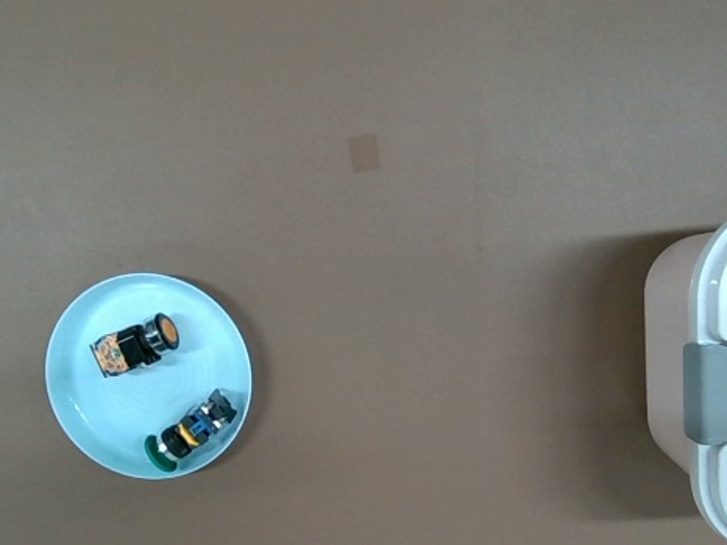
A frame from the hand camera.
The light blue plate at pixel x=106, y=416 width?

0.185 m

